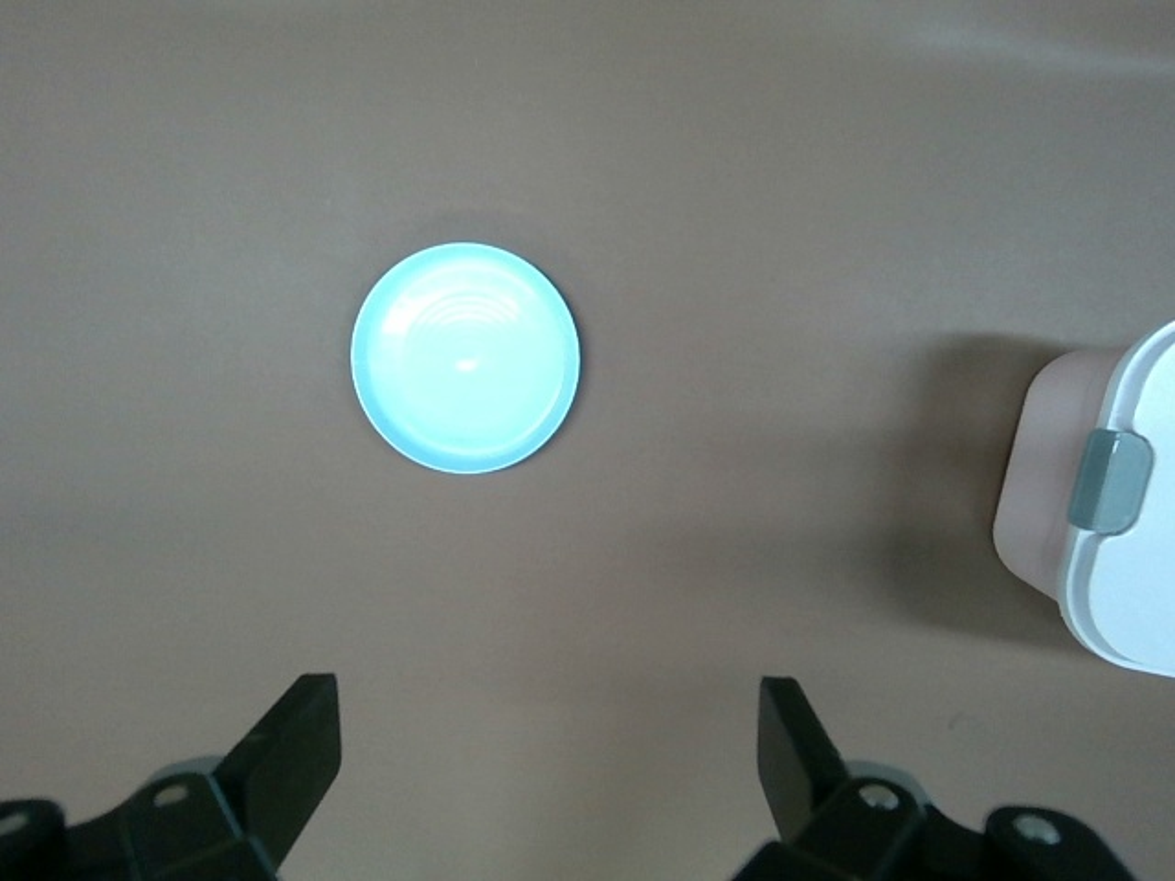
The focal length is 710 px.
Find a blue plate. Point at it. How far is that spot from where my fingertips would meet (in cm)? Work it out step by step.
Where the fingertips would meet: at (548, 717), depth ≈ 16.4 cm
Blue plate: at (463, 344), depth ≈ 58.1 cm
Ahead = object depth - fingertip depth = 58.1 - 16.4 = 41.7 cm
Right of the fingertips ≈ -9.6 cm
Down from the fingertips ≈ -14.7 cm
Straight-line distance = √(ahead² + right² + down²) = √(41.7² + (-9.6)² + (-14.7)²) = 45.2 cm
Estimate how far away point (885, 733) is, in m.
0.630
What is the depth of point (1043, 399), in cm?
55.2
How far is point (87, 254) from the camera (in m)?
0.583
